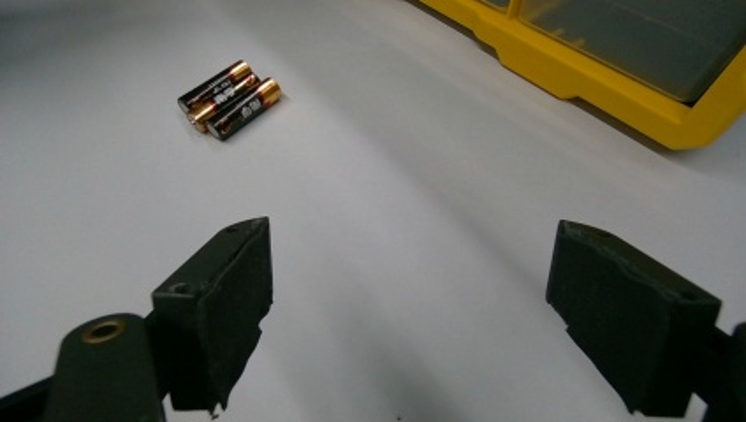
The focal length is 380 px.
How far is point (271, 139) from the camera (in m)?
0.226
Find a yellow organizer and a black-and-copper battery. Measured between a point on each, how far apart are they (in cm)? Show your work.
Yellow organizer: at (680, 123), depth ≈ 19.5 cm
Black-and-copper battery: at (241, 109), depth ≈ 22.7 cm
Difference in the image plane ≈ 23.6 cm
Depth difference = 22.7 − 19.5 = 3.2 cm
Total distance = √(difference in the image plane² + depth difference²) = √(23.6² + 3.2²) = 23.8 cm
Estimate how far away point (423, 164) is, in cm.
21.0
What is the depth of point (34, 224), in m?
0.197
